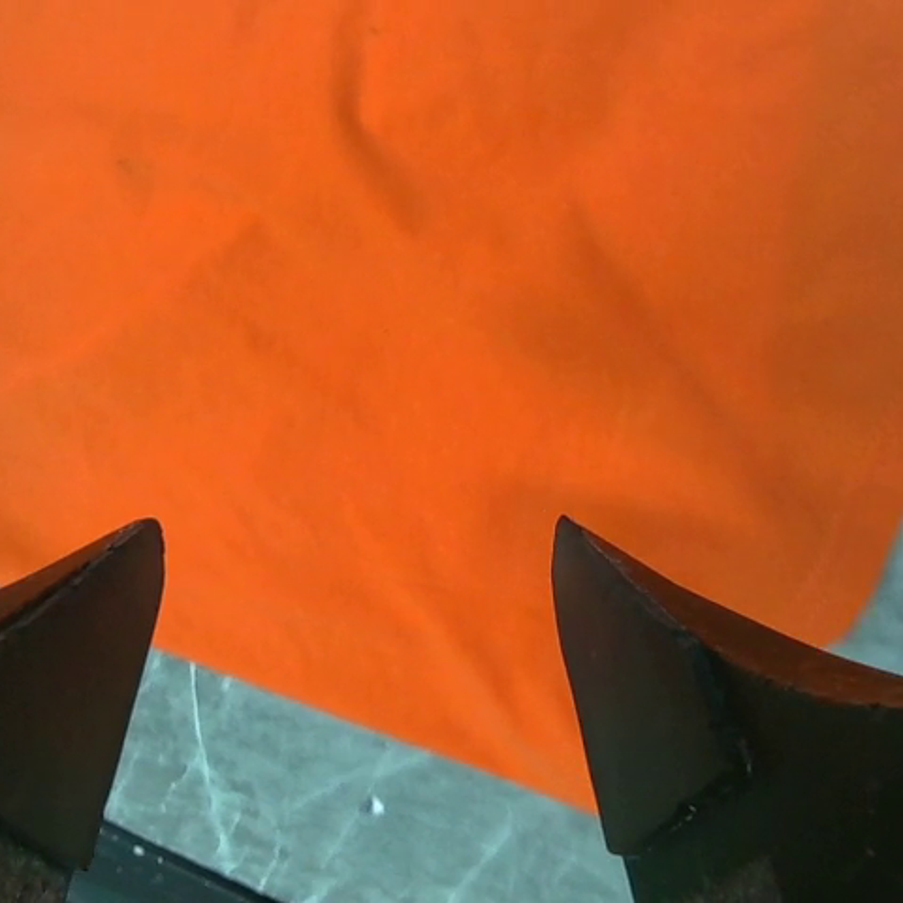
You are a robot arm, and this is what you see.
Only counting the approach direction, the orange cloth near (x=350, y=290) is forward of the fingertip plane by 125 mm.
